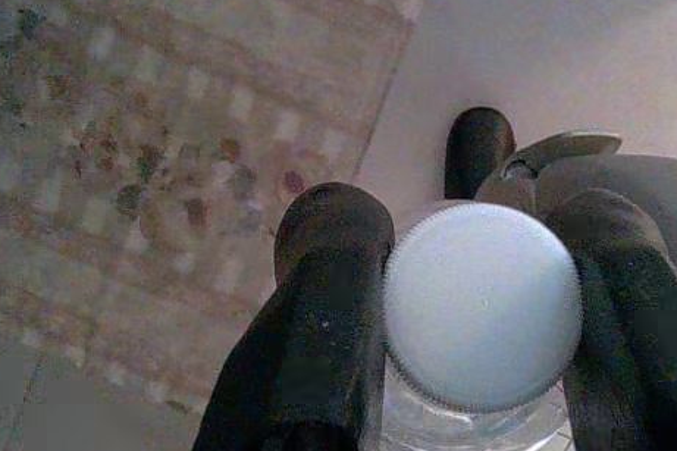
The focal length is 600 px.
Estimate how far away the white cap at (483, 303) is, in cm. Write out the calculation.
Actual size ≈ 2.7 cm
Edges: (483, 204), (483, 410)
Size in pixels = 410 - 204 = 206 px
Depth = focal length × actual size / size in pixels = 600 × 2.7 / 206 = 7.9 cm
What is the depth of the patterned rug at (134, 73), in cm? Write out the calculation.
Actual size ≈ 38.5 cm
Edges: (7, 23), (357, 161)
Size in pixels = √((357 - 7)² + (161 - 23)²) = 376 px
Depth = focal length × actual size / size in pixels = 600 × 38.5 / 376 = 61.4 cm
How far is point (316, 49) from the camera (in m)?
0.606
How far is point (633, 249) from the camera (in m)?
0.078
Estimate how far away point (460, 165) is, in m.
0.604
